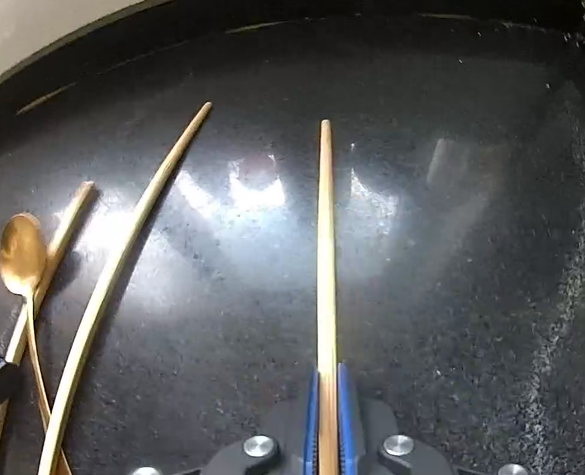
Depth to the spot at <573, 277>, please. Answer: 12.4 centimetres.
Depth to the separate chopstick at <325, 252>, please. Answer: 14.0 centimetres.
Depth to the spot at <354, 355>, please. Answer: 12.5 centimetres.
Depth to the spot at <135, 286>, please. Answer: 15.1 centimetres.
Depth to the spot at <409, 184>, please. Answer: 15.4 centimetres.
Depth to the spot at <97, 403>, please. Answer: 13.0 centimetres.
